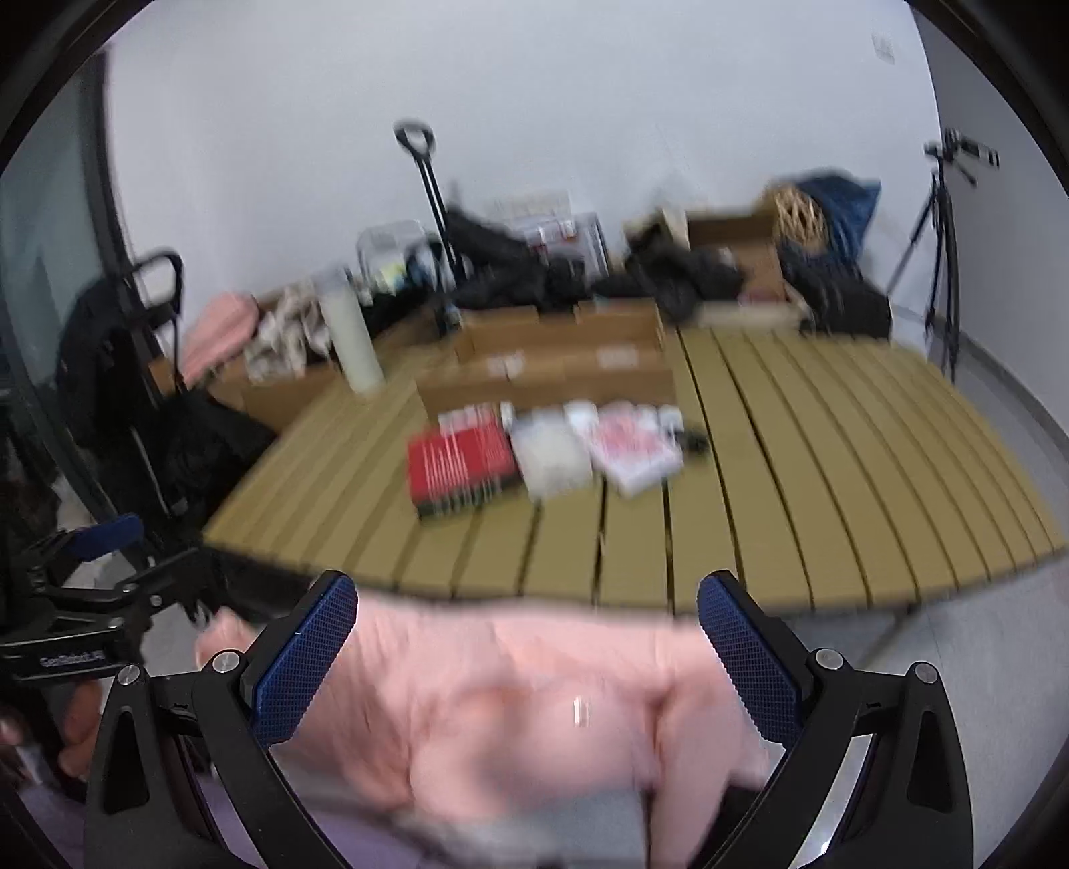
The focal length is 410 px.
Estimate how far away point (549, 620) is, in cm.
25.6
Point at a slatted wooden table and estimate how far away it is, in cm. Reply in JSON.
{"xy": [802, 454], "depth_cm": 36.9}
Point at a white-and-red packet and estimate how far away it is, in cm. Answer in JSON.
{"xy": [635, 447], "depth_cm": 39.7}
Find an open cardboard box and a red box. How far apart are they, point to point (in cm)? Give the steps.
Open cardboard box: pixel (554, 354), depth: about 63.1 cm
Red box: pixel (460, 461), depth: about 40.0 cm
Difference across the image: about 19.5 cm
Depth difference = 63.1 - 40.0 = 23.1 cm
Straight-line distance = sqrt(difference across the image^2 + depth difference^2) = sqrt(19.5^2 + 23.1^2) = 30.2 cm
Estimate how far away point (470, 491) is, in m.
0.386
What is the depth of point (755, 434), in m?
0.412
